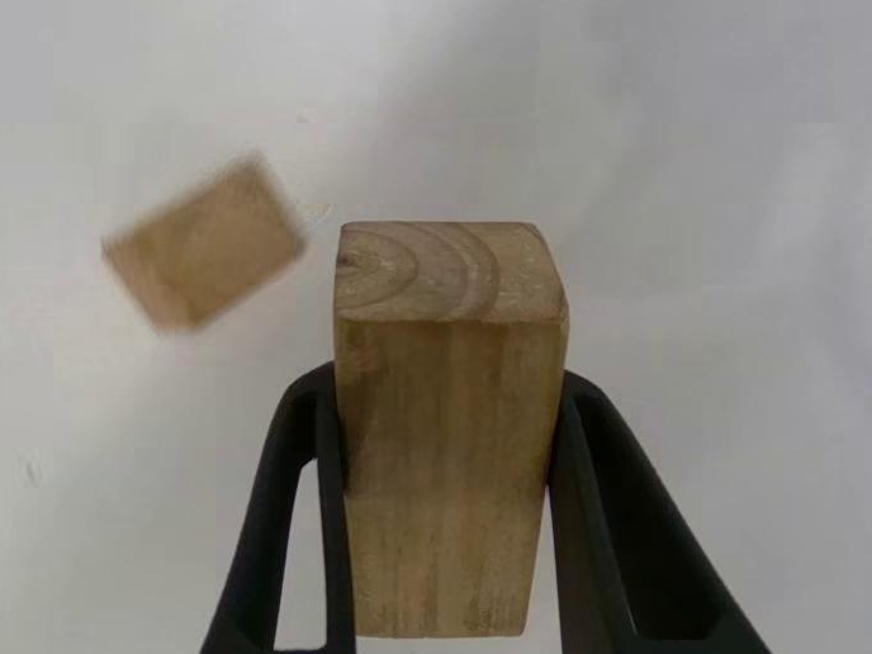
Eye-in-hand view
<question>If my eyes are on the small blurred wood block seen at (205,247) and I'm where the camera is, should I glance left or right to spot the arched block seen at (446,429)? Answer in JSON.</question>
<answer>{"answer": "right"}</answer>
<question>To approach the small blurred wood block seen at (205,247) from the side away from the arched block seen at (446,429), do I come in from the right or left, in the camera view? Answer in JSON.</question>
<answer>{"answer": "left"}</answer>
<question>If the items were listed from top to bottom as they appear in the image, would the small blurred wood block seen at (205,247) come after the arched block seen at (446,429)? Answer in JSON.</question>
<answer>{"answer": "no"}</answer>
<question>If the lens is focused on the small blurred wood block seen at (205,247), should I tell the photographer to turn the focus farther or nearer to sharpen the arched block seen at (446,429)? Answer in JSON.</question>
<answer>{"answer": "nearer"}</answer>
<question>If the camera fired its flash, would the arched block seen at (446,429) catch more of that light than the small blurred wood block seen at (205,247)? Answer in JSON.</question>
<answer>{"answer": "yes"}</answer>
